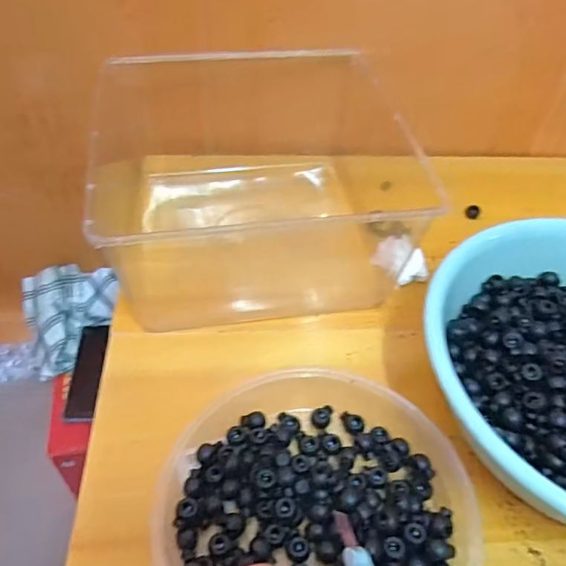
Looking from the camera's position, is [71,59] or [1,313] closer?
[71,59]

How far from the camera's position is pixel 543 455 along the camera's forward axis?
0.415 m

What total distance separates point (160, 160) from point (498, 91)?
0.437 metres

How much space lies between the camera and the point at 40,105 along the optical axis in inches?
27.88

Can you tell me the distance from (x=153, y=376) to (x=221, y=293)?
13.4 centimetres

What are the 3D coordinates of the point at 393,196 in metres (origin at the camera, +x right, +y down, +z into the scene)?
(0.135, -0.106, 0.670)

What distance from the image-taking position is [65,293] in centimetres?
85.7

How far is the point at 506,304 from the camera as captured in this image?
51.0cm

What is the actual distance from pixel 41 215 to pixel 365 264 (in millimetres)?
504

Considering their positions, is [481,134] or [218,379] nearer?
[218,379]

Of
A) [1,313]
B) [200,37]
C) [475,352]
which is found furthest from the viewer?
[1,313]

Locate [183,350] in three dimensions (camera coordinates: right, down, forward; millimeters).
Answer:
(-93, 63, 512)

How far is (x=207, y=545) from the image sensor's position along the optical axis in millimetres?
398

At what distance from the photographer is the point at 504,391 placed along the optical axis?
1.475 feet

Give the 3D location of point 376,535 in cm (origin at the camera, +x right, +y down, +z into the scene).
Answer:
(6.6, 18.0, 39.0)

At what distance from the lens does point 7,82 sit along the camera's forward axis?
0.686m

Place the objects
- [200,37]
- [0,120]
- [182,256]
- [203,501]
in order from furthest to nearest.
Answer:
1. [0,120]
2. [200,37]
3. [182,256]
4. [203,501]

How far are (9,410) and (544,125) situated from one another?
1024 millimetres

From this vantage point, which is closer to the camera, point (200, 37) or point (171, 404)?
point (171, 404)

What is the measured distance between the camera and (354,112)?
70.9 cm

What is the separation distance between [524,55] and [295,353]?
45.3 centimetres

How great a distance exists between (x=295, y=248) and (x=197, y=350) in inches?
6.89

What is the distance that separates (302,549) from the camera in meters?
0.396
